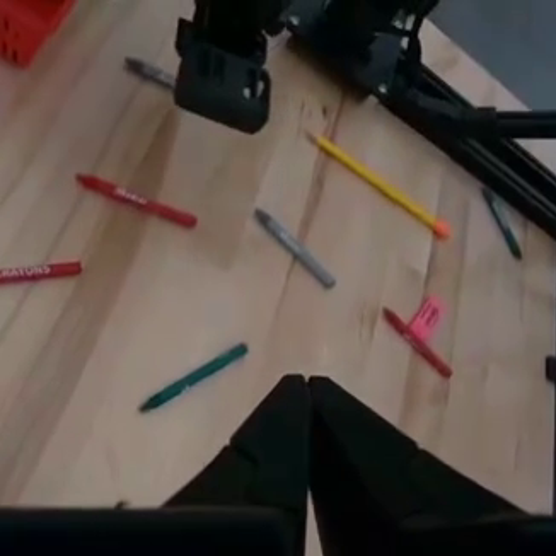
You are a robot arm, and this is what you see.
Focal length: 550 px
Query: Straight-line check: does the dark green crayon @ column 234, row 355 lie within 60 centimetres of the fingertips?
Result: Yes
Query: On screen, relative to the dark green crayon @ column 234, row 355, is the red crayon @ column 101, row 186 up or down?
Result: up
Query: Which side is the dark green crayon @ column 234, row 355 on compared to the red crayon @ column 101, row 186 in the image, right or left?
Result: right
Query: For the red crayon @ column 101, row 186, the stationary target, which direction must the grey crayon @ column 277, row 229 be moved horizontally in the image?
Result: left
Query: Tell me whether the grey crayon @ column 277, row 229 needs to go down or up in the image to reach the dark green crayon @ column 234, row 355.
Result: down
